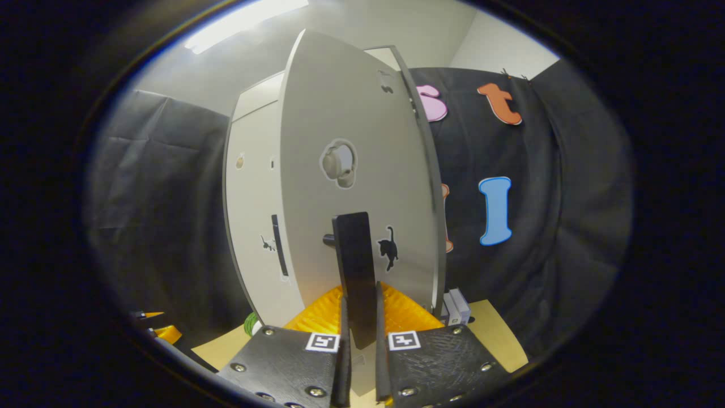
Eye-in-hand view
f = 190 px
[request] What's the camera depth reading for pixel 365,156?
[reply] 203 millimetres
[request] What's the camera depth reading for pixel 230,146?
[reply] 203 millimetres
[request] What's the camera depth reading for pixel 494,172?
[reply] 618 millimetres
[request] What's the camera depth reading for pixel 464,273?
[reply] 702 millimetres
